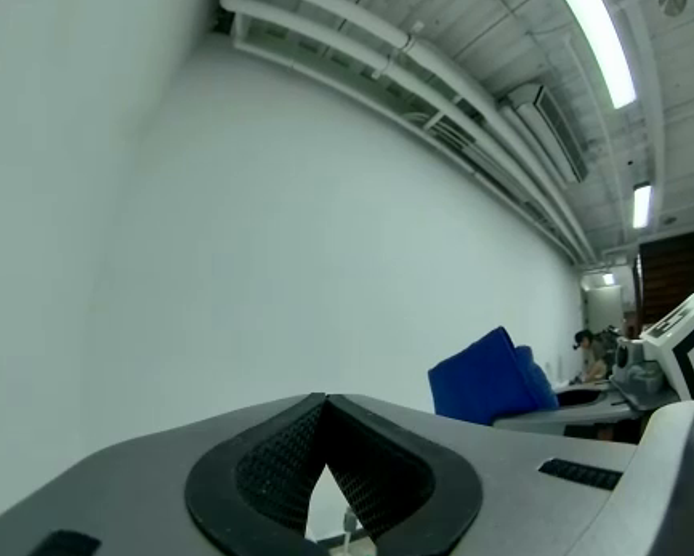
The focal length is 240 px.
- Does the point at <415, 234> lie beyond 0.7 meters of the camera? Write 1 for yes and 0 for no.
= 1
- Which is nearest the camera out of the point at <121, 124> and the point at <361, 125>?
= point at <121, 124>
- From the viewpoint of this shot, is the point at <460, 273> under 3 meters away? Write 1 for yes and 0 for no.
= 1
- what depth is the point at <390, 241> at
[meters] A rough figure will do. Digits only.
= 1.3
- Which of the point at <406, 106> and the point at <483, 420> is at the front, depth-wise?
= point at <483, 420>
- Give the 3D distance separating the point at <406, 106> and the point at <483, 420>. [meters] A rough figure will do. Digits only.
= 1.8
